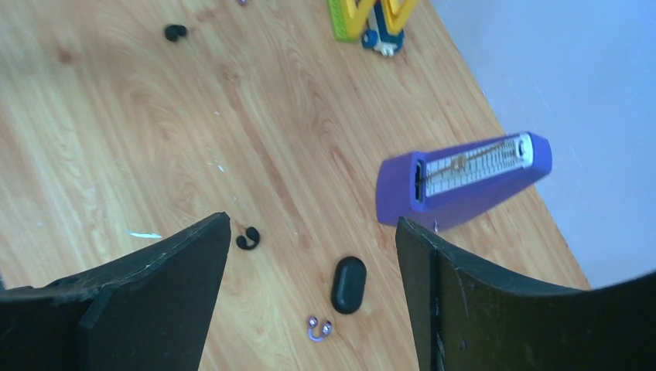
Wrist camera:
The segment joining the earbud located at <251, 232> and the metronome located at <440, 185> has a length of twenty-two centimetres.
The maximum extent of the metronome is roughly twenty centimetres.
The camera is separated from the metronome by thirty-eight centimetres.
